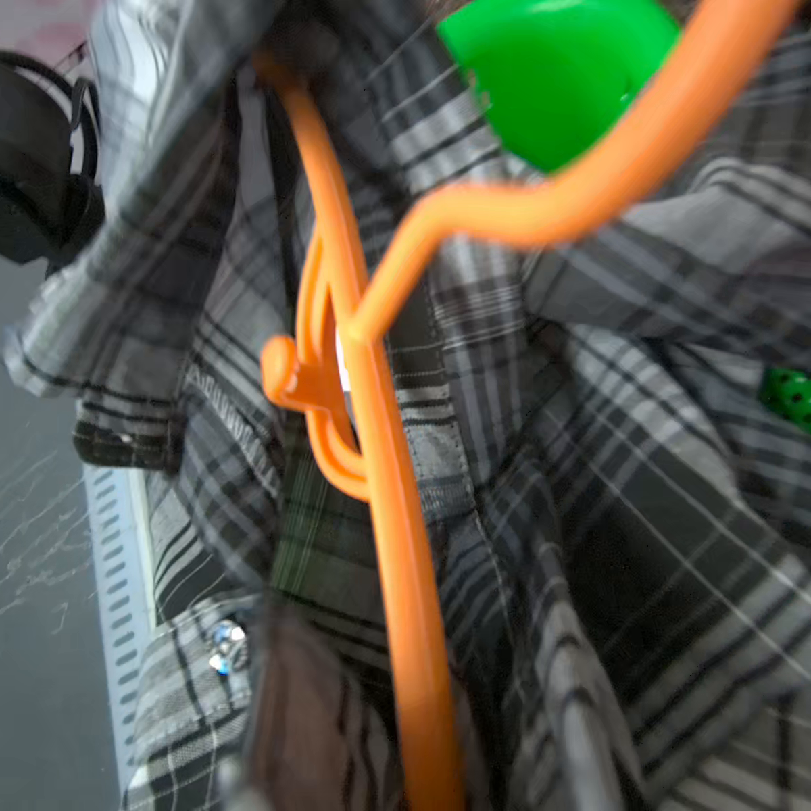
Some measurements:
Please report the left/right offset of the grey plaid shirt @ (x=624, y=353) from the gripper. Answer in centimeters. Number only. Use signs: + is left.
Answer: -4.4
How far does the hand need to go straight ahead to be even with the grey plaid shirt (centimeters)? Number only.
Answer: 4.3
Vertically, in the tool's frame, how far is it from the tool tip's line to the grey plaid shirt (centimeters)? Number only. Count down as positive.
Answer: -4.9
